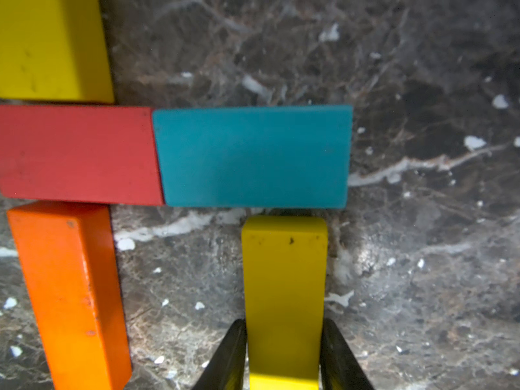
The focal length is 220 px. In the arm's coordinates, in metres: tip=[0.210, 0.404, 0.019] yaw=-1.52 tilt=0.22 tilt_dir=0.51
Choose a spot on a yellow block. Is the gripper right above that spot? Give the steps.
Yellow block: at (283, 242)
Spot straight below the gripper: (282, 325)
Gap right in the picture ≈ 0.001 m
Gap up in the picture ≈ 0.041 m
Picture right, in the arm's axes = (cos(yaw), sin(yaw)) = (cos(-1.52), sin(-1.52)) = (0.051, -0.999)
Picture up, in the arm's axes = (-sin(yaw), cos(yaw)) = (0.999, 0.051)
Move = gap right × picture right + gap up × picture up = 0.001 × (0.051, -0.999) + 0.041 × (0.999, 0.051) = (0.041, 0.001) m
Target = tip + move = (0.210, 0.404) + (0.041, 0.001) = (0.251, 0.405) m
Length of the move = √(0.041² + 0.001²) = 0.041 m
Lined up (within 0.02 m)? 0.041 ≥ 0.02, so no
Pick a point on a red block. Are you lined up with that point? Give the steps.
Red block: at (75, 153)
Spot straight below the gripper: (282, 325)
Gap right in the picture ≈ -0.068 m
Gap up in the picture ≈ 0.070 m
Picture right, in the arm's axes = (cos(yaw), sin(yaw)) = (cos(-1.52), sin(-1.52)) = (0.051, -0.999)
Picture up, in the arm's axes = (-sin(yaw), cos(yaw)) = (0.999, 0.051)
Move = gap right × picture right + gap up × picture up = -0.068 × (0.051, -0.999) + 0.070 × (0.999, 0.051) = (0.066, 0.072) m
Target = tip + move = (0.210, 0.404) + (0.066, 0.072) = (0.276, 0.476) m
Length of the move = √(0.066² + 0.072²) = 0.098 m
Lined up (within 0.02 m)? 0.098 ≥ 0.02, so no
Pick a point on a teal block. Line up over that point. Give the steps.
Teal block: at (251, 156)
Spot straight below the gripper: (282, 325)
Gap right in the picture ≈ -0.010 m
Gap up in the picture ≈ 0.069 m
Picture right, in the arm's axes = (cos(yaw), sin(yaw)) = (cos(-1.52), sin(-1.52)) = (0.051, -0.999)
Picture up, in the arm's axes = (-sin(yaw), cos(yaw)) = (0.999, 0.051)
Move = gap right × picture right + gap up × picture up = -0.010 × (0.051, -0.999) + 0.069 × (0.999, 0.051) = (0.068, 0.014) m
Target = tip + move = (0.210, 0.404) + (0.068, 0.014) = (0.278, 0.418) m
Length of the move = √(0.068² + 0.014²) = 0.069 m
Lined up before moving (within 0.02 m)? 0.069 ≥ 0.02, so no
